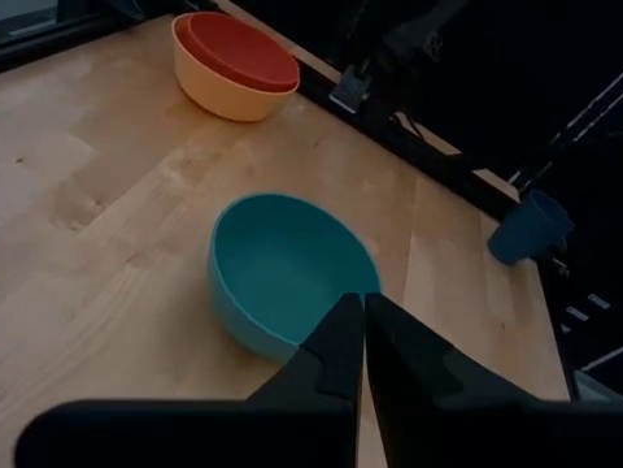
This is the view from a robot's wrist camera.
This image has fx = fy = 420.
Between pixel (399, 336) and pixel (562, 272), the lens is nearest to pixel (399, 336).
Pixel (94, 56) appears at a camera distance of 19.5 inches.
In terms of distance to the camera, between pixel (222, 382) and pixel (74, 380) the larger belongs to pixel (222, 382).
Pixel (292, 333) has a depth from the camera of 13.6 inches.
